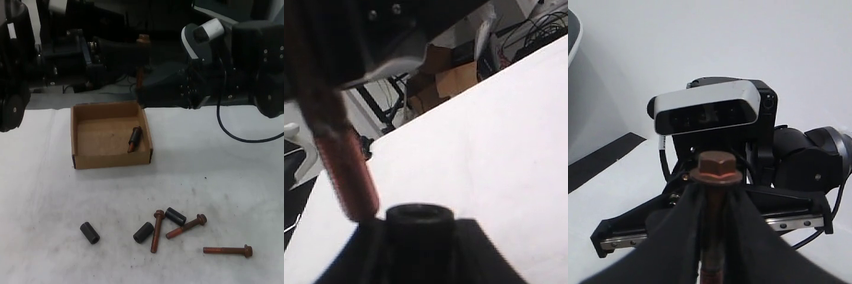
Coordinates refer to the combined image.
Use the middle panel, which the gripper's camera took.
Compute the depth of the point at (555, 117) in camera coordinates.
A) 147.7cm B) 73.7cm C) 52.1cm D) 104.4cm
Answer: C
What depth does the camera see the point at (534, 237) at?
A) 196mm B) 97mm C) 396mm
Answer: C
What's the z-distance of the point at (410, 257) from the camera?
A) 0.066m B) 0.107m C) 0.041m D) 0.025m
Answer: B
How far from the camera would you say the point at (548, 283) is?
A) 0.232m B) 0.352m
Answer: B
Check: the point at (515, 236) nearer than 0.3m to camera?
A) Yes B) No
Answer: B
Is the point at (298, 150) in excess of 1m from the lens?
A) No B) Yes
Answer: B
